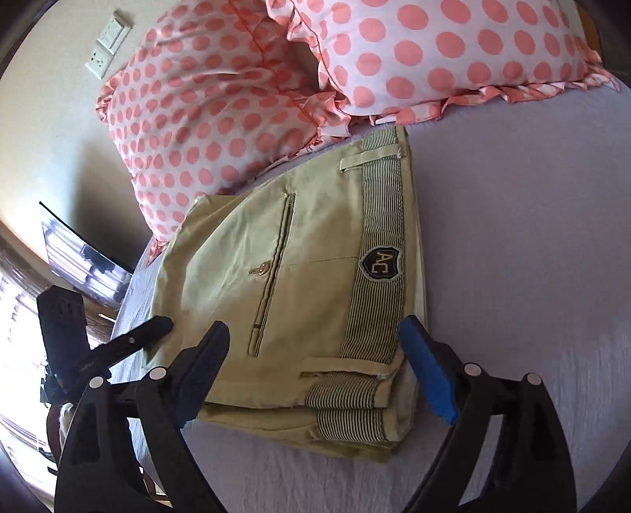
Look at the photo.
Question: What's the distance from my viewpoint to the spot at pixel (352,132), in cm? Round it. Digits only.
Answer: 26

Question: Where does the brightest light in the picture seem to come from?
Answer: The left edge, near the curtains

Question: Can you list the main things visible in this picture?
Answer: There are two pillows, a folded khaki garment, a bed with a lilac sheet, black gripper parts, a wall switch plate, a screen and curtains.

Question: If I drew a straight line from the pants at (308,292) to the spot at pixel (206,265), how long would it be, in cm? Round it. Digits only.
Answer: 14

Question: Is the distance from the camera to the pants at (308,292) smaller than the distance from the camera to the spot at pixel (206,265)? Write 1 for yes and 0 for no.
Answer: 1

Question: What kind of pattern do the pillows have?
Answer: The pillows are covered in darker pink polka dots on a pale pink background.

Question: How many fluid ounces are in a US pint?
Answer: 16 fluid ounces

